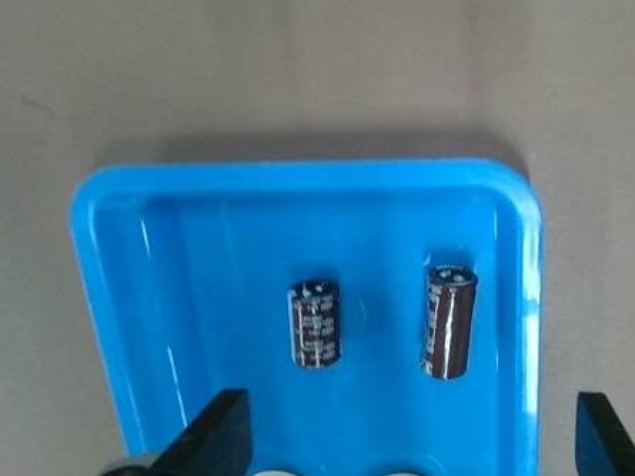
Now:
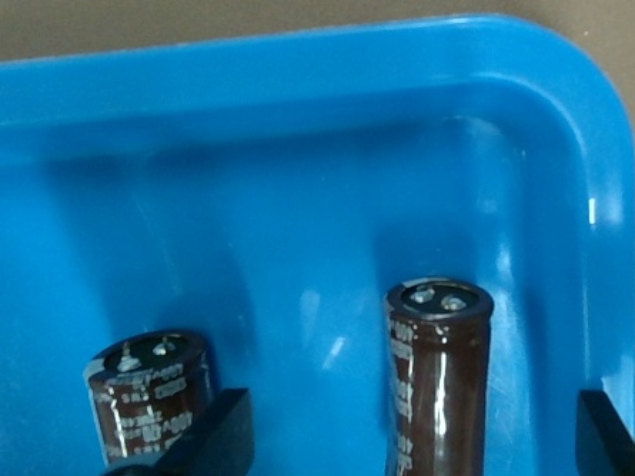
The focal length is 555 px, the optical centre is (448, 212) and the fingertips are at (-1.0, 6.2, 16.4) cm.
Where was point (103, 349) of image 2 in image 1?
[293, 285]
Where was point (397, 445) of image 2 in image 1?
[427, 341]
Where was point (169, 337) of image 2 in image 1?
[323, 283]
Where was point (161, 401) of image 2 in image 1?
[323, 311]
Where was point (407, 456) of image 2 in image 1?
[431, 347]
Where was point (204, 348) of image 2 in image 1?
[339, 289]
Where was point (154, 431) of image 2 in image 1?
[318, 324]
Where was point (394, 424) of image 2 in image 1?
[427, 332]
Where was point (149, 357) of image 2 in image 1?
[314, 290]
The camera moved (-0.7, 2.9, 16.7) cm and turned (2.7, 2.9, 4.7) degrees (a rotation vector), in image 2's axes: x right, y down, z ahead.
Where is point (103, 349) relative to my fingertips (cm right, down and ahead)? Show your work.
In image 1: (293, 285)
Lens distortion: small
With the camera's turn undone = (293, 285) rotated by (-2.7, -2.9, -4.7) degrees = (269, 327)
Parallax in x = 269 - 103 = 166 px
Pixels from centre = 269 - 448 = -179 px
Depth = (focal length * move right - pixels from centre * move ahead) / parallax = (555 * (-0.7) - (-179) * 16.7) / 166 = (-388.5 - (-2989.3)) / 166 = 2600.8 / 166 = 15.7 cm
Right of the camera = (x - centre x) * depth / focal length = (103 - 448) * 15.7 / 555 = -9.8 cm
Down from the camera = (y - centre y) * depth / focal length = (349 - 212) * 15.7 / 555 = 3.9 cm
From the fingertips = (right, down, depth) - fingertips = (-9.8, 3.9, 15.7) - (-1.0, 6.2, 16.4) = (-8.8, -2.3, -0.7) cm
Would closing now pinch that exact spot? no
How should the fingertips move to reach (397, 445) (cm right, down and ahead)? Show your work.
In image 1: (427, 341)
Lens distortion: small
With the camera's turn undone = (427, 341) rotated by (-2.7, -2.9, -4.7) degrees = (410, 372)
Parallax in y = 372 - 445 = -73 px
Pixels from centre = 372 - 212 = 160 px
Depth = (focal length * move down - pixels from centre * move ahead) / parallax = (555 * 2.9 - 160 * 16.7) / (-73) = (1609.5 - 2672) / (-73) = -1062.5 / (-73) = 14.6 cm
Right of the camera = (x - centre x) * depth / focal length = (397 - 448) * 14.6 / 555 = -1.3 cm
Down from the camera = (y - centre y) * depth / focal length = (445 - 212) * 14.6 / 555 = 6.1 cm
From the fingertips = (right, down, depth) - fingertips = (-1.3, 6.1, 14.6) - (-1.0, 6.2, 16.4) = (-0.3, -0.1, -1.8) cm
Would closing now pinch that exact spot? yes
